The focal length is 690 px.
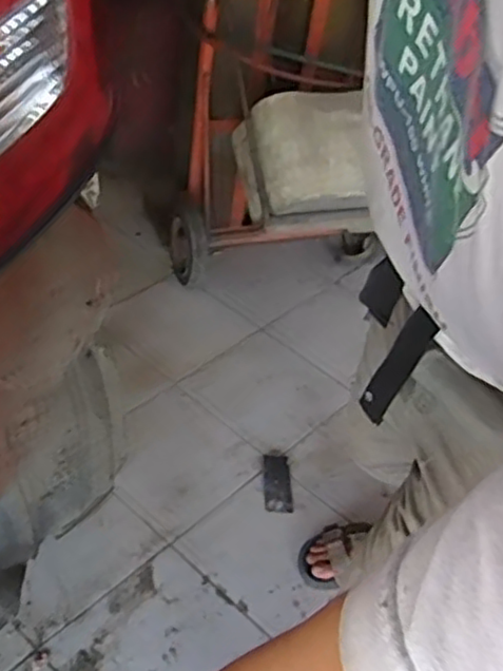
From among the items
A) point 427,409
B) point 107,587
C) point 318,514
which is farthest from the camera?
point 318,514

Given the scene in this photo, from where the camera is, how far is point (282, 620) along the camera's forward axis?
1133 millimetres

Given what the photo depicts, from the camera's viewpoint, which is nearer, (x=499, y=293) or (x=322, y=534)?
(x=499, y=293)

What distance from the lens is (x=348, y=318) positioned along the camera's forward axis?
176.1 centimetres

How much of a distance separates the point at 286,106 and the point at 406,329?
38.46 inches

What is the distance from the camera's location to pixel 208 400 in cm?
152.9

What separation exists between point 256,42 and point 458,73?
55.15 inches

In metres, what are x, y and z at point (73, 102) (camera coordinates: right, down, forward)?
(-0.137, -0.172, 0.546)

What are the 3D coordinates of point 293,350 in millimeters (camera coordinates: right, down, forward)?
(97, 47, 1673)

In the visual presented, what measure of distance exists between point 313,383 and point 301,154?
483mm

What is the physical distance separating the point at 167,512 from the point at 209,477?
12.5cm

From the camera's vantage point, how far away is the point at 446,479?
0.56 metres

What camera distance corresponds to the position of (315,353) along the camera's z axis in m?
1.67

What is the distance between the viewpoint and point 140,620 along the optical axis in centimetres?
109.8

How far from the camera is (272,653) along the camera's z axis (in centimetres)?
22.7

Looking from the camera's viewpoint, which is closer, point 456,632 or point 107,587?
point 456,632

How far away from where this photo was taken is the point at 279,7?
5.255ft

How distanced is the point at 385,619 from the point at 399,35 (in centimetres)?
27.9

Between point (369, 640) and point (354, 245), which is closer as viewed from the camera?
point (369, 640)

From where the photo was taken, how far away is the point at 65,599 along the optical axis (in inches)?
43.55

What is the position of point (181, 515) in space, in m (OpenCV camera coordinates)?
(-0.133, 0.347, 1.272)

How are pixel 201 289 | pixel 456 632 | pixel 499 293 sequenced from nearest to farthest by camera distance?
pixel 456 632 → pixel 499 293 → pixel 201 289

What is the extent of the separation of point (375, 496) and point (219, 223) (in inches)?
34.74
